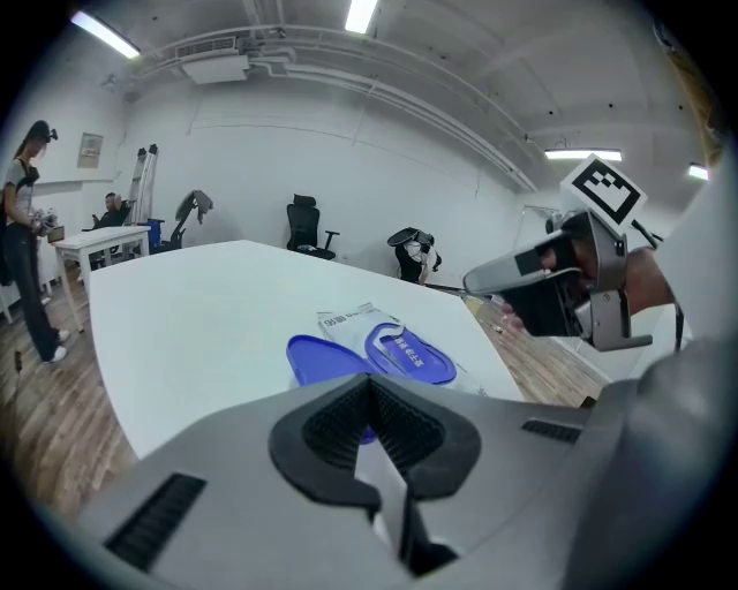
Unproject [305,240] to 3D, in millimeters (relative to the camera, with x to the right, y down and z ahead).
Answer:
(-887, -717, 2312)

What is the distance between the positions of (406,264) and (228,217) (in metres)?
2.806

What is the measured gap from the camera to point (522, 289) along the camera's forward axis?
0.434ft

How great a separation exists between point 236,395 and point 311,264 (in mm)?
465

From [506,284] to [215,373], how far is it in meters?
0.289

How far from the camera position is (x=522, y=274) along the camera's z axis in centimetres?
12.4

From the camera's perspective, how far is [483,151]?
223.9cm

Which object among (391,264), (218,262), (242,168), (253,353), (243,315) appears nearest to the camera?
(253,353)

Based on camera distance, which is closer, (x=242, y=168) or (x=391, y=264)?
(x=242, y=168)

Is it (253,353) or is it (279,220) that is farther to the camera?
(279,220)

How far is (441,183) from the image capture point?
269.7cm

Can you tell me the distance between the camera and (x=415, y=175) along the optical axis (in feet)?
8.350

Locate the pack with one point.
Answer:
(398, 350)

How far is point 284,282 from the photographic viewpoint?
36.2 cm

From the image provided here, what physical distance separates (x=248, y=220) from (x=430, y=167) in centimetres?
306.8

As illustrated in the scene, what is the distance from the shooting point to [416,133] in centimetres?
224.3

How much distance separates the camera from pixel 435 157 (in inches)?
97.66

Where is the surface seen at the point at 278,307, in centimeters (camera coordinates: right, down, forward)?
(-14.9, 2.7, 26.9)
